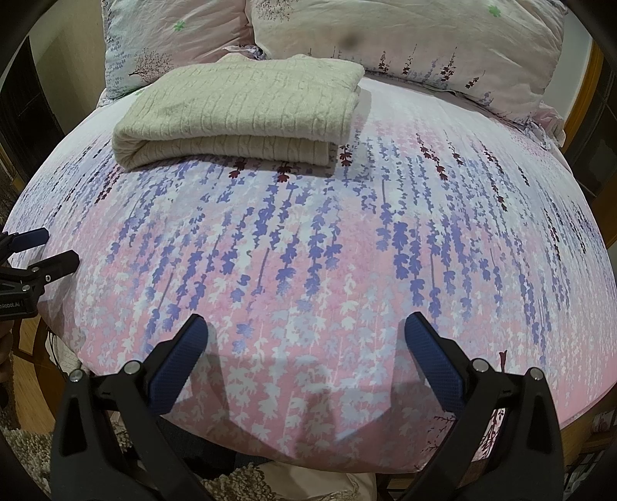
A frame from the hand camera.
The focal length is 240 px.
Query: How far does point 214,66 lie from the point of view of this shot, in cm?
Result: About 19.4 centimeters
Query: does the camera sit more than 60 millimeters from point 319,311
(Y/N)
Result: Y
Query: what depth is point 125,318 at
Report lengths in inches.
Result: About 4.4 inches
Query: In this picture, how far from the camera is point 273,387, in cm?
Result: About 10.1 centimeters
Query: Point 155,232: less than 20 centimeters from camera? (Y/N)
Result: Y
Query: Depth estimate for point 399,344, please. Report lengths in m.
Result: About 0.111 meters
